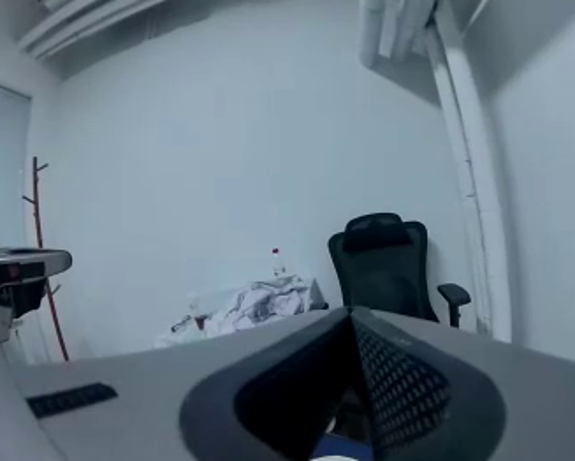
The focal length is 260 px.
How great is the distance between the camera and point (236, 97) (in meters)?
1.511

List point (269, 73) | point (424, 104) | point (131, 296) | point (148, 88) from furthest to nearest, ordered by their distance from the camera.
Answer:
point (131, 296), point (148, 88), point (269, 73), point (424, 104)

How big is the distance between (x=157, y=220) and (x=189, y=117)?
2.226 feet

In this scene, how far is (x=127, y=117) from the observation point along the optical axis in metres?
1.716

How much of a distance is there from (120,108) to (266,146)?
1.198 meters

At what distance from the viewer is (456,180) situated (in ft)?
4.131

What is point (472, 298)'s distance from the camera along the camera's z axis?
1.282 m

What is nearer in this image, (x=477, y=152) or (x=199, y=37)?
(x=477, y=152)

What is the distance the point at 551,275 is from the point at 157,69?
2.523m

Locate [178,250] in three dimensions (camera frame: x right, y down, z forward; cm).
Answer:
(-67.3, 13.5, 167.9)

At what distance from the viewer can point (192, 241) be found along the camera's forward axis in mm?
1648

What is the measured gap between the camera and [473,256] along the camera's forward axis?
1.006 metres

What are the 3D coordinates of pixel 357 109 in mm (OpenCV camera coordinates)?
(379, -676, 1352)

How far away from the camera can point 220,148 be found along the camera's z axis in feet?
5.104

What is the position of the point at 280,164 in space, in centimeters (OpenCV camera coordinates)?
(-4.7, -36.6, 147.9)

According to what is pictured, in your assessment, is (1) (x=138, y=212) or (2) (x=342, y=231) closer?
(2) (x=342, y=231)

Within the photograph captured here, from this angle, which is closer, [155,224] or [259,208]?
[259,208]

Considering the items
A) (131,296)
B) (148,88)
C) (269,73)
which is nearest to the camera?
(269,73)

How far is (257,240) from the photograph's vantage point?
1.547 metres

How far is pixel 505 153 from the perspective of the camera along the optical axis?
2.881ft

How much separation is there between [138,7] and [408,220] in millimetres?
2268

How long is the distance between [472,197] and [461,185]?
8.5cm

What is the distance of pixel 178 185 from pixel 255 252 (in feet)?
2.089
